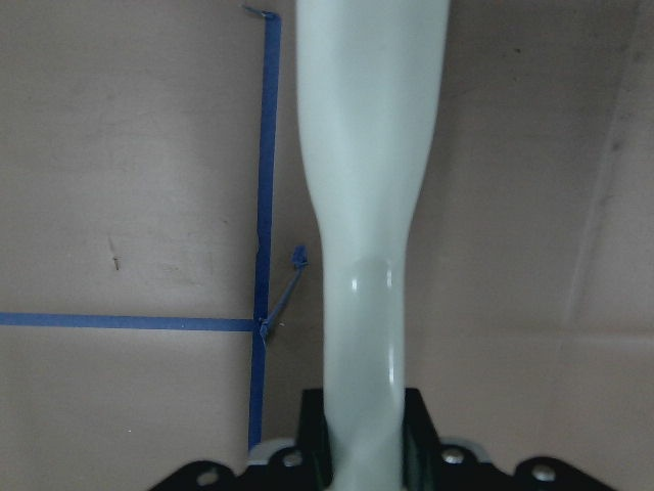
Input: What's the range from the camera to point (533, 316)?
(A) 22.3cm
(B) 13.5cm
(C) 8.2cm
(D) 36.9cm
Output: (D)
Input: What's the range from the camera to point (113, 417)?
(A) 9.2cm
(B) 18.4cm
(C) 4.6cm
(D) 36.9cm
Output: (D)
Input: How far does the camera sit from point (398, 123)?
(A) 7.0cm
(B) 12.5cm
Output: (B)
